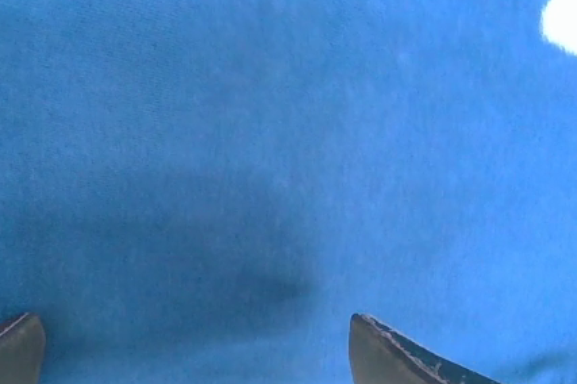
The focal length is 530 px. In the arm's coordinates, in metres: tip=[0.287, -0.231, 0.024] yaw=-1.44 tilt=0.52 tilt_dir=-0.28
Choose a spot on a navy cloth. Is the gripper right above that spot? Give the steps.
Navy cloth: pixel (193, 135)
Where the gripper would land: (187, 309)
Gap right in the image ≈ 0.003 m
Gap up in the image ≈ 0.051 m
Image right, in the arm's axes = (cos(yaw), sin(yaw)) = (cos(-1.44), sin(-1.44)) = (0.130, -0.991)
Image up, in the arm's axes = (-sin(yaw), cos(yaw)) = (0.991, 0.130)
Move = gap right × image right + gap up × image up = 0.003 × (0.130, -0.991) + 0.051 × (0.991, 0.130) = (0.051, 0.004) m
New position = tip + move = (0.287, -0.231) + (0.051, 0.004) = (0.338, -0.227) m
Distance to move = √(0.051² + 0.004²) = 0.051 m
Lined up (within 0.02 m)? 0.051 ≥ 0.02, so no
